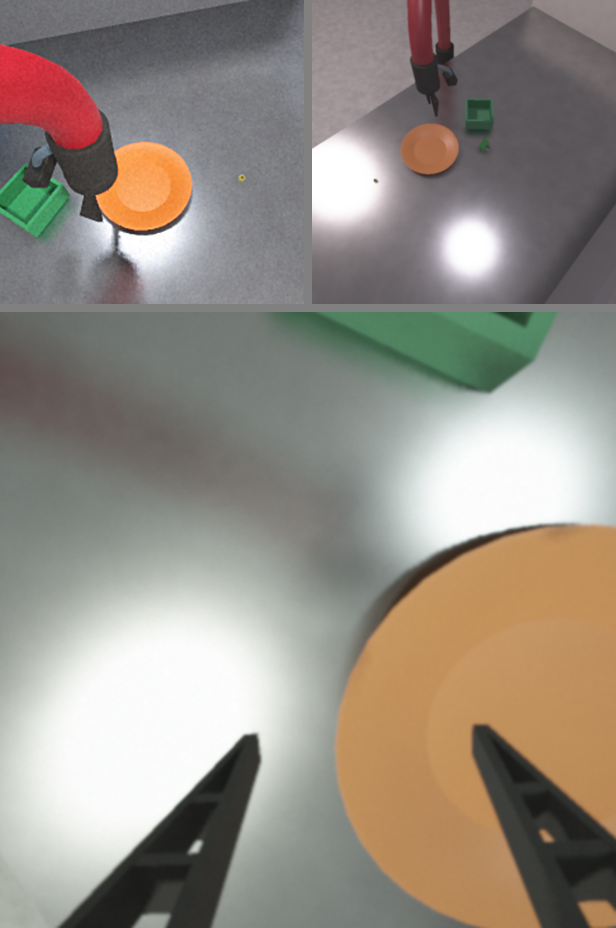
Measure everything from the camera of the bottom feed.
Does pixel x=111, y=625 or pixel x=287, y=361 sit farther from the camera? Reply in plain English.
Comparing pixel x=287, y=361 and pixel x=111, y=625, the more distant object is pixel x=111, y=625.
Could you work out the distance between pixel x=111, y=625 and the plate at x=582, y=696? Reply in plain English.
Between pixel x=111, y=625 and the plate at x=582, y=696, the distance is 23.4 centimetres.
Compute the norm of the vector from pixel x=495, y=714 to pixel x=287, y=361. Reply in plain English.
Between pixel x=495, y=714 and pixel x=287, y=361, the distance is 18.9 centimetres.
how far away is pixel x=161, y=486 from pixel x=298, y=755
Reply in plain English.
Measured point to point, pixel x=298, y=755 and pixel x=161, y=486 are 14.8 centimetres apart.
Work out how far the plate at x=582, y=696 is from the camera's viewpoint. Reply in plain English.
The plate at x=582, y=696 sits 22.2 centimetres from the camera.
